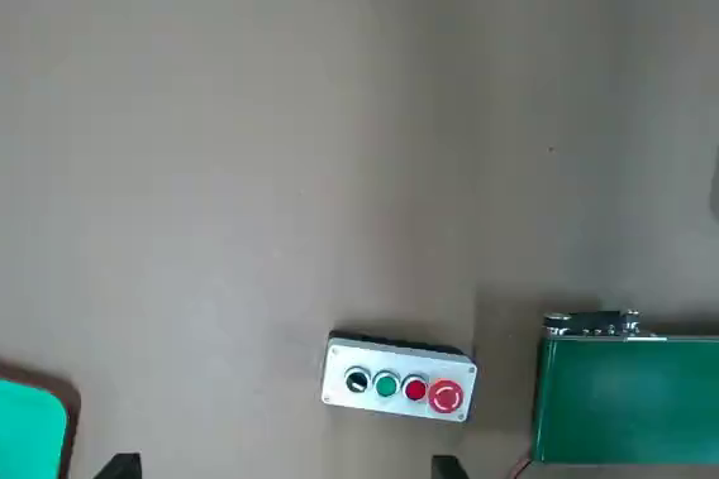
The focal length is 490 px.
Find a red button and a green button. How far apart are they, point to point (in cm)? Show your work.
Red button: at (444, 392), depth ≈ 54.4 cm
Green button: at (385, 384), depth ≈ 55.0 cm
Gap across the image ≈ 6.6 cm
Depth gap = 55.0 − 54.4 = 0.6 cm
Distance = √(gap across the image² + depth gap²) = √(6.6² + 0.6²) = 6.6 cm
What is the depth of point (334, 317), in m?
0.614
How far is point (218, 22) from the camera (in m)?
0.547
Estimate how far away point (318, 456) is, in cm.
65.0
